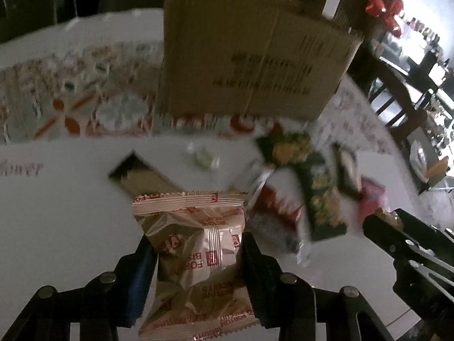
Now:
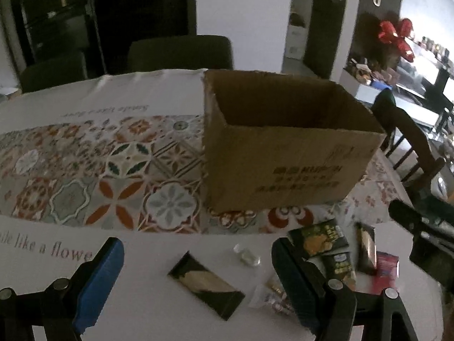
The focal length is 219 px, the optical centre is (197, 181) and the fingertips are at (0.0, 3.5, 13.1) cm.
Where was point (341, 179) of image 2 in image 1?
[312, 85]
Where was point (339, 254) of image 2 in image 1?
[317, 166]
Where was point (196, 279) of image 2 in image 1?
[137, 182]
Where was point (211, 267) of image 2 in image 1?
[160, 168]
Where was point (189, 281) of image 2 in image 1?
[130, 184]
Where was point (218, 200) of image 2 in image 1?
[169, 93]
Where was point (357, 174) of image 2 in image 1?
[330, 84]
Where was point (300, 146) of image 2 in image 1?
[262, 29]
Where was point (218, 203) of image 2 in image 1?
[170, 99]
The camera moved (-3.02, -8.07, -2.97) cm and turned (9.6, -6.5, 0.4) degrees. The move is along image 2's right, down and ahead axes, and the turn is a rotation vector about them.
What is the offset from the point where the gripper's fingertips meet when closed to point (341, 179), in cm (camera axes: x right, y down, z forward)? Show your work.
In image 1: (312, 85)
Lens distortion: too large to triangulate
Estimated depth ≈ 26.1 cm
Right of the camera ≈ 20.2 cm
Down from the camera ≈ -0.4 cm
From the fingertips = (right, down, depth) - fingertips = (20.2, -0.4, 26.1) - (0.0, 3.5, 13.1) = (20.2, -3.9, 13.0) cm
Between the fingers? no
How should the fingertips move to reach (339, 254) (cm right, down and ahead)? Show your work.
In image 1: (317, 166)
Lens distortion: too large to triangulate
Estimated depth ≈ 24.5 cm
Right of the camera ≈ 19.7 cm
Down from the camera ≈ 10.0 cm
From the fingertips = (right, down, depth) - fingertips = (19.7, 10.0, 24.5) - (0.0, 3.5, 13.1) = (19.7, 6.5, 11.4) cm
Between the fingers? no
